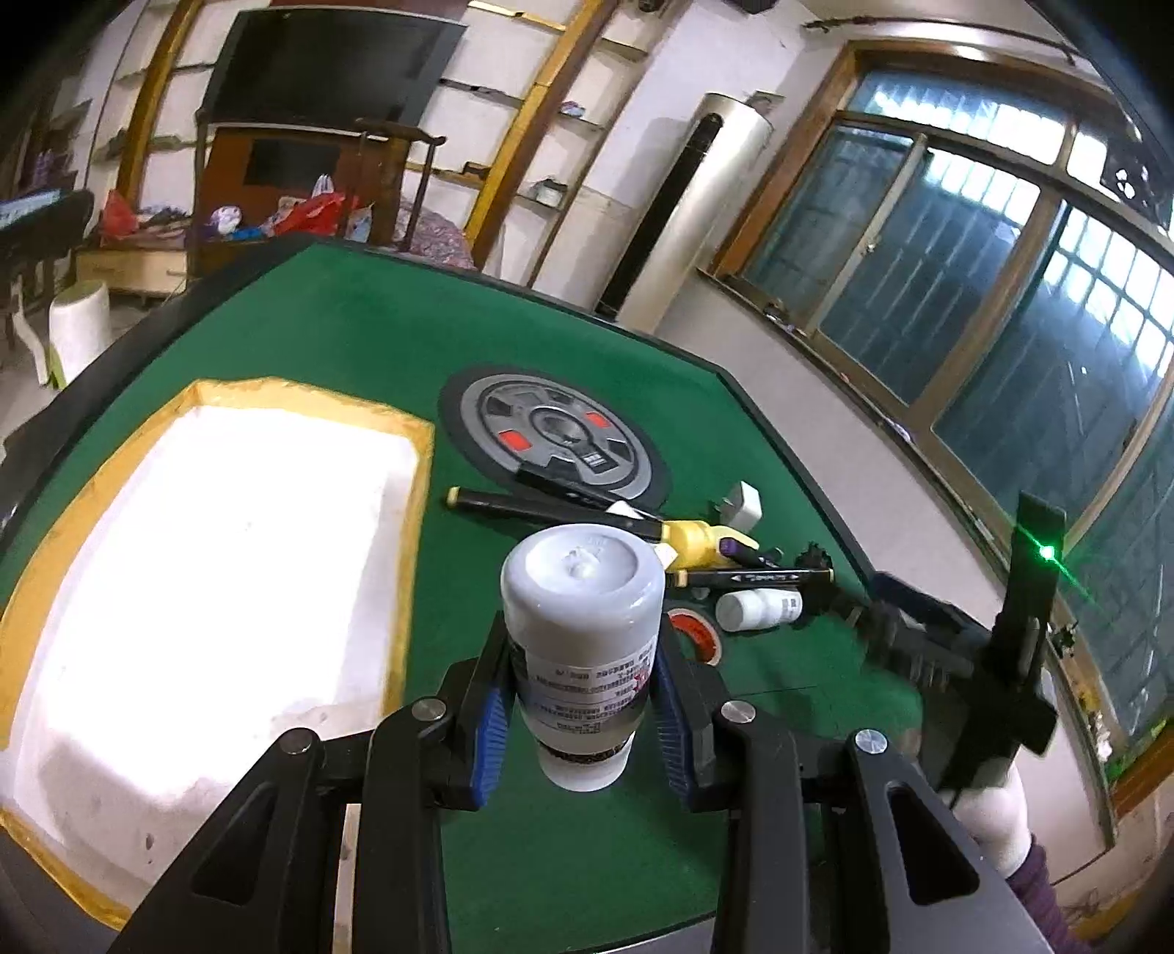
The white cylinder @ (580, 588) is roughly 2.9 cm across.
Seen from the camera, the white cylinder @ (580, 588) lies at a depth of 8.3 cm.
